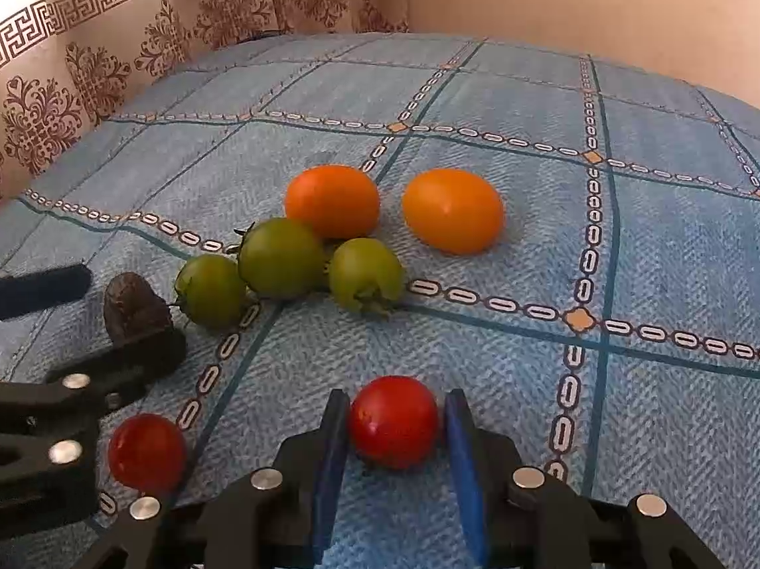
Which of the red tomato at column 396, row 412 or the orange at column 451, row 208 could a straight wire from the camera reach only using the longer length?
the orange
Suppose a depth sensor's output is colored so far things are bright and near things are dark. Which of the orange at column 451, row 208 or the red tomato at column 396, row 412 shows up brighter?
the orange
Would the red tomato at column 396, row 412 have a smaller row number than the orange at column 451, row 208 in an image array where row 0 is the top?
no
